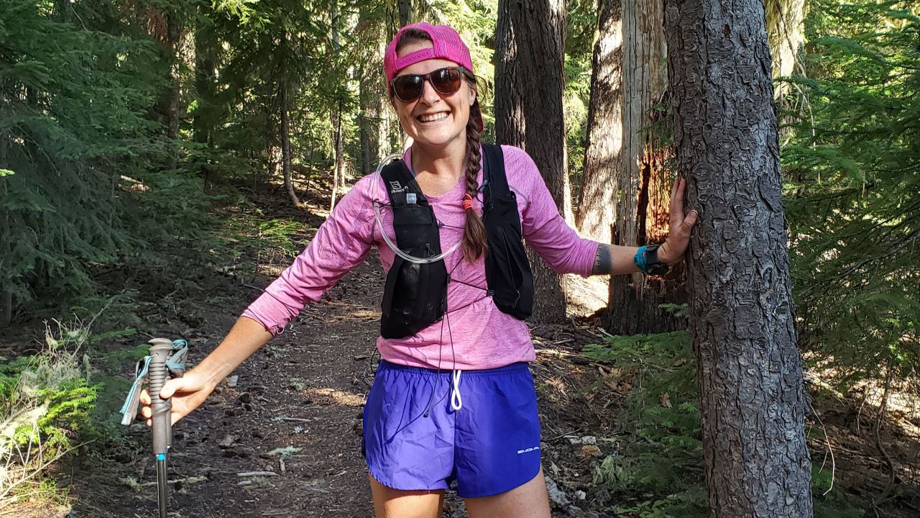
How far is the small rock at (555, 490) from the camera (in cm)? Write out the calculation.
Endpoints: (544, 476), (569, 505)
Physical size: about 24.0 cm
Size in the image = sqrt((569 - 544)^2 + (505 - 476)^2) = 38 px
Focal length: about 710 px
Depth = focal length * physical size / size in the image = 710 * 24.0 / 38 = 448.4 cm
